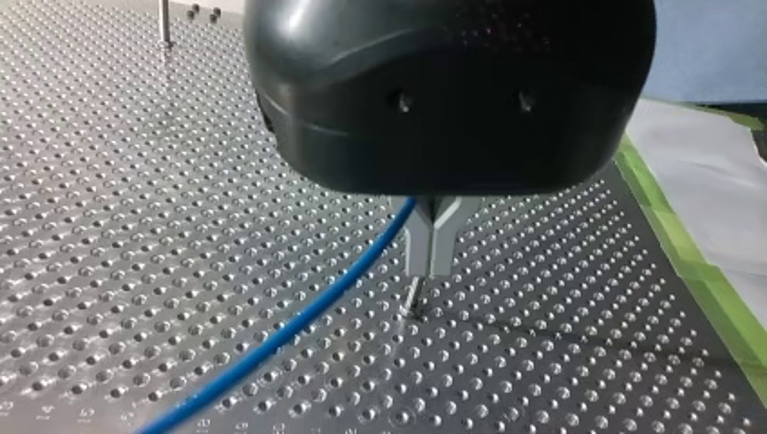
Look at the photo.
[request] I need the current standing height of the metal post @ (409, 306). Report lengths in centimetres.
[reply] 2.9 centimeters
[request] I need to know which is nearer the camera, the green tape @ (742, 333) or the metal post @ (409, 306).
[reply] the metal post
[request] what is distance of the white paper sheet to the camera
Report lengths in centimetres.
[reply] 71.5 centimeters
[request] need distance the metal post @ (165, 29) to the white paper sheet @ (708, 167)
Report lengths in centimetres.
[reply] 70.3 centimeters
